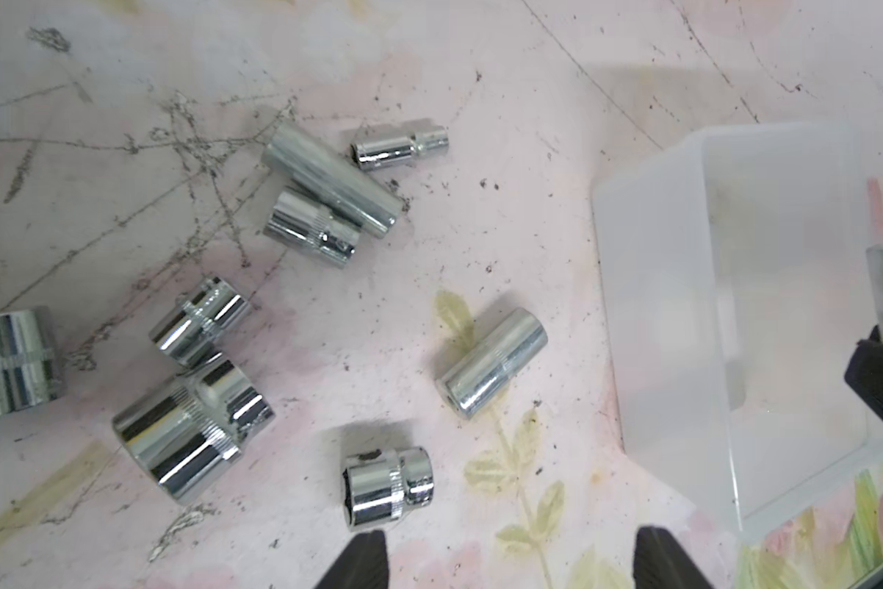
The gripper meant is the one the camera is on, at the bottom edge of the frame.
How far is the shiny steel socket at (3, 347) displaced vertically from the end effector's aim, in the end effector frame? 0.6in up
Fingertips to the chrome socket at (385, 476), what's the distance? Approx. 3.5in
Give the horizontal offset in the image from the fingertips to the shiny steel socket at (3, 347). 5.3in to the left
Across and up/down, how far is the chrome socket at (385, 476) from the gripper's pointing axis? 1.7in to the left / 1.8in down
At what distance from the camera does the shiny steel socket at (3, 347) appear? Approx. 5.1in
